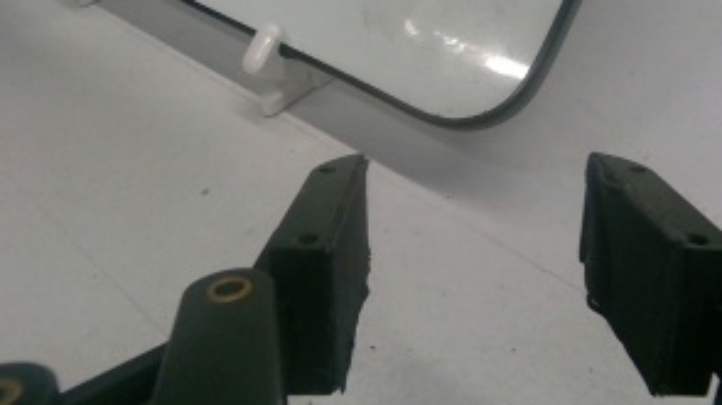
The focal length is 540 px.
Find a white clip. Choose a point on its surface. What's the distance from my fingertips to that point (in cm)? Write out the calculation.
Where the fingertips would meet: at (471, 197), depth: about 11.2 cm
White clip: at (286, 79), depth: about 23.6 cm
Forward = object depth - fingertip depth = 23.6 - 11.2 = 12.4 cm
Right of the fingertips: about -7.2 cm
Down from the fingertips: about -4.5 cm
Total distance = sqrt(forward^2 + right^2 + down^2) = sqrt(12.4^2 + (-7.2)^2 + (-4.5)^2) = 15.0 cm
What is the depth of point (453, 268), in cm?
18.4
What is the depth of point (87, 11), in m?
0.309
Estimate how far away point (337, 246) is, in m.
0.077
